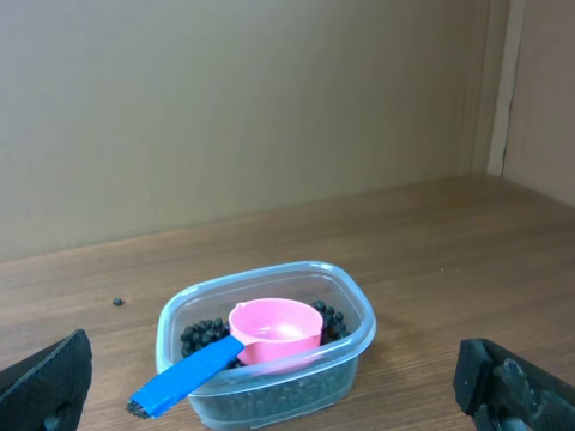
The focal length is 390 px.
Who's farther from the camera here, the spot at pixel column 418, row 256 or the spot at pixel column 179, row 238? the spot at pixel column 179, row 238
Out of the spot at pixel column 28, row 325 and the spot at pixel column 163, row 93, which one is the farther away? the spot at pixel column 163, row 93
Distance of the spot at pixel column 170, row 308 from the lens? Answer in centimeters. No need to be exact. 31 centimeters
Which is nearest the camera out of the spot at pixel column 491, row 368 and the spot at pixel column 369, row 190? the spot at pixel column 491, row 368
